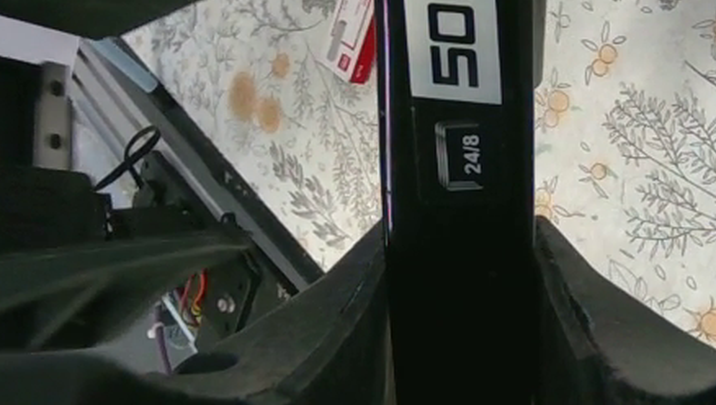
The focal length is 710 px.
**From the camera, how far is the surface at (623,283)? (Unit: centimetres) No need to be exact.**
It's 33 centimetres away.

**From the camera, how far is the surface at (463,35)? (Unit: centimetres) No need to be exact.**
It's 11 centimetres away.

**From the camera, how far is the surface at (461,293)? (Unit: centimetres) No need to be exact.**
It's 12 centimetres away.

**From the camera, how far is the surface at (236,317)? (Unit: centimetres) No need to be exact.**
It's 59 centimetres away.

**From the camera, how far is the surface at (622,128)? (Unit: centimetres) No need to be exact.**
It's 33 centimetres away.

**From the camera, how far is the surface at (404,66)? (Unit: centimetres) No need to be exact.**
It's 11 centimetres away.

